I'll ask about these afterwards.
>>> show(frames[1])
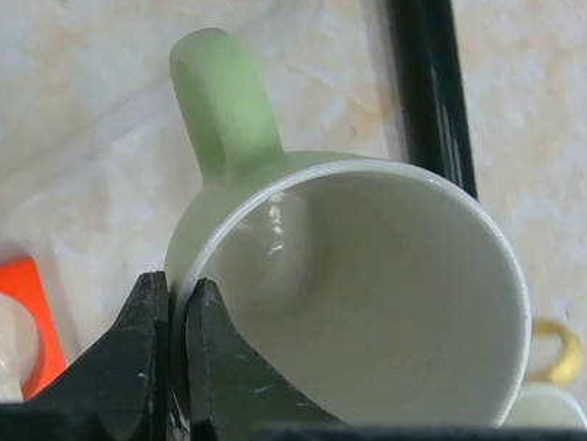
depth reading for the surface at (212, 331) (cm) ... 10.5
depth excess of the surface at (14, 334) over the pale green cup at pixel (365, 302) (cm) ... 12.0
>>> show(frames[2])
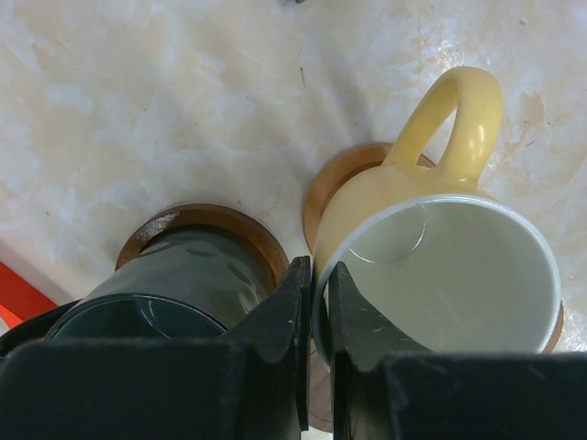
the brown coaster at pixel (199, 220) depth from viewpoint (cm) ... 23.5
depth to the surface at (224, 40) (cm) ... 21.2
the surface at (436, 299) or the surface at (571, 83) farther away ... surface at (571, 83)
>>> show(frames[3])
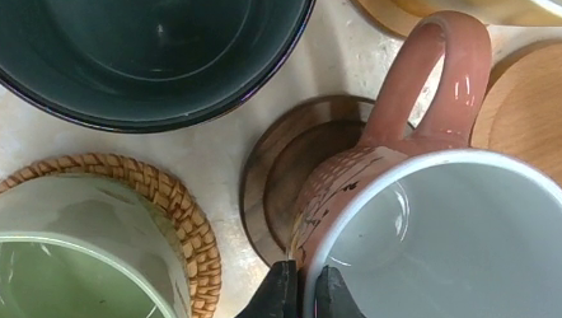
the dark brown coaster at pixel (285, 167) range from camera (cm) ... 23.9
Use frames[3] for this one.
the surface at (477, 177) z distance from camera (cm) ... 15.6
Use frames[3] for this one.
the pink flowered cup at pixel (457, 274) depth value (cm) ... 18.6
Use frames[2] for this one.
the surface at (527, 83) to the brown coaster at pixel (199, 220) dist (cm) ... 20.1
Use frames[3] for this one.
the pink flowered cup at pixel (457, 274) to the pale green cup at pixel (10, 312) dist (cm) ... 17.6
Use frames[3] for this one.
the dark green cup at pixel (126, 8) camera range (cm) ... 21.0
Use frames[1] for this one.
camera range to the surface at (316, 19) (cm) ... 38.6
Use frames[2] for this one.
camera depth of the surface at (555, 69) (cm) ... 20.7
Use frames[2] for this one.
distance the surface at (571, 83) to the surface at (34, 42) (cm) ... 29.2
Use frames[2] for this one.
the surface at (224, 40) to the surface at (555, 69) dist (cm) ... 18.1
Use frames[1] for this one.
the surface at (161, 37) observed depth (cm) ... 33.8
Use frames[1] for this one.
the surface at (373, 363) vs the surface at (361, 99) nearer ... surface at (373, 363)
